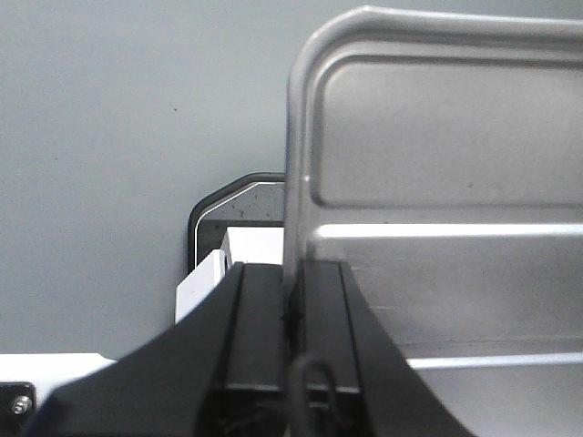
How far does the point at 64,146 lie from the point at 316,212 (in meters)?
0.921

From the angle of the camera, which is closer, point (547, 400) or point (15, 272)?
point (547, 400)

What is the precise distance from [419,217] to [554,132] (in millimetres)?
48

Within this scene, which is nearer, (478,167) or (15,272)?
(478,167)

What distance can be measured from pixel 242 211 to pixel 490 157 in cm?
84.0

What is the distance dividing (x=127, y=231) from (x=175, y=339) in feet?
3.379

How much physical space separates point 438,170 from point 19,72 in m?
0.993

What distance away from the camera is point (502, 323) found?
15.7 centimetres

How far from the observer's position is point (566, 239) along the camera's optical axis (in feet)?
0.507

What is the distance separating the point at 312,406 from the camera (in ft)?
0.255

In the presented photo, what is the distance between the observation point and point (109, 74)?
2.904 feet

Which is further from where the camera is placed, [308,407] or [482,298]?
[482,298]

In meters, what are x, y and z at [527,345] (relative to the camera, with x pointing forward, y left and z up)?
(0.163, -0.088, -0.053)

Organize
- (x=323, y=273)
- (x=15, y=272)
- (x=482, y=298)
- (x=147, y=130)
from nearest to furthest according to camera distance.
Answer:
(x=323, y=273) < (x=482, y=298) < (x=147, y=130) < (x=15, y=272)

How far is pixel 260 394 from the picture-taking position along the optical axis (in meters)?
0.081

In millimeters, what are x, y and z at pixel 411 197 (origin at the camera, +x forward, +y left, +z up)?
(139, -40, 0)

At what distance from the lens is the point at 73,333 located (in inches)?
46.06

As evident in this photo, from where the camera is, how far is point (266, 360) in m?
0.087

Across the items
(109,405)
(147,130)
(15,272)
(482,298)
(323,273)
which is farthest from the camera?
(15,272)

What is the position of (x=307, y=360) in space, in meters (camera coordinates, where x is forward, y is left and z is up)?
(0.083, -0.005, -0.030)

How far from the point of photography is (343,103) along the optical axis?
12.7cm

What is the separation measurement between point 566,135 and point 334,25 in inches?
3.25

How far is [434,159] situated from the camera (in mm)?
136
